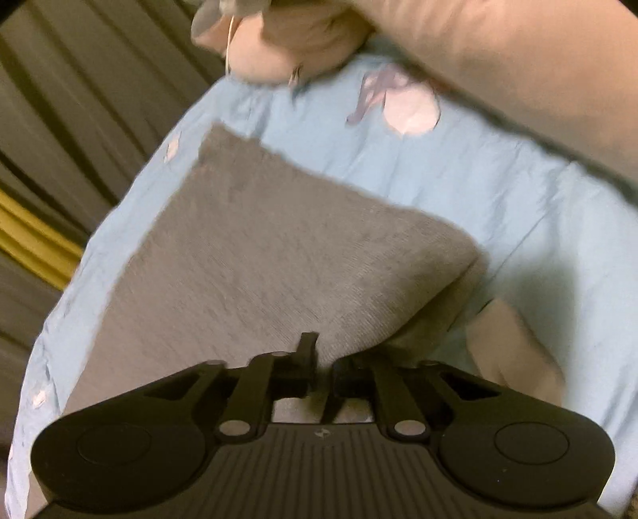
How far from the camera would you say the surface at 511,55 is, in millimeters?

114

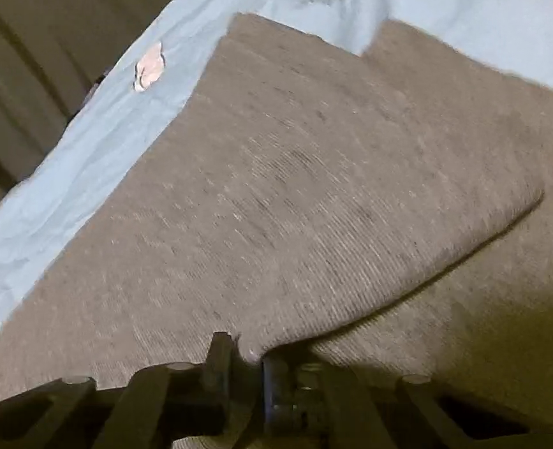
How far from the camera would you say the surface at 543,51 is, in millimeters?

180

